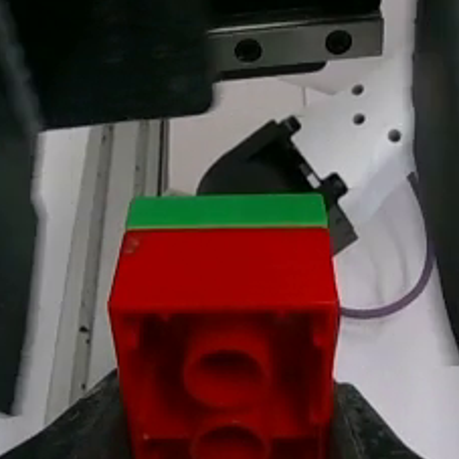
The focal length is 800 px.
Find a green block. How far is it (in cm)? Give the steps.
Pixel: (235, 209)
Opposite edges: (128, 213), (326, 210)
Apparent size = sqrt((326 - 128)^2 + (213 - 210)^2) = 198 px
Actual size ≈ 3.1 cm
Depth = focal length * actual size / apparent size = 800 * 3.1 / 198 = 12.5 cm
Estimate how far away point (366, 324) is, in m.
0.618
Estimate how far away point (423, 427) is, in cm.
57.7
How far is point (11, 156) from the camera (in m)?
0.143
